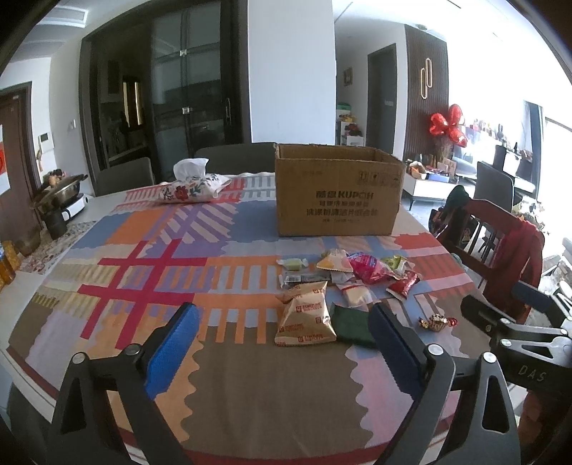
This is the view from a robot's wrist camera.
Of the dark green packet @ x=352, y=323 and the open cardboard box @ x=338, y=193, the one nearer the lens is the dark green packet.
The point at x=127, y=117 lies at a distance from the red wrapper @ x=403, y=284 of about 387.4 centimeters.
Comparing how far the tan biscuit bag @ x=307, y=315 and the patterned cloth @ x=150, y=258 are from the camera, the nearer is the tan biscuit bag.
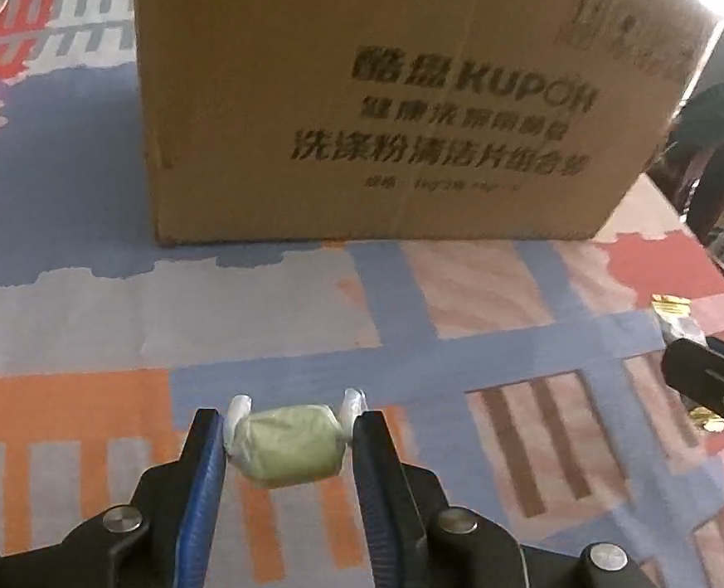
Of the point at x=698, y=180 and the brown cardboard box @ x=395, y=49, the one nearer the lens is the brown cardboard box @ x=395, y=49.
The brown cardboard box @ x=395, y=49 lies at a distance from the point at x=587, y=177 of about 12.0 centimeters.
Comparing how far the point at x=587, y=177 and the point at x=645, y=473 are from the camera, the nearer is the point at x=645, y=473.
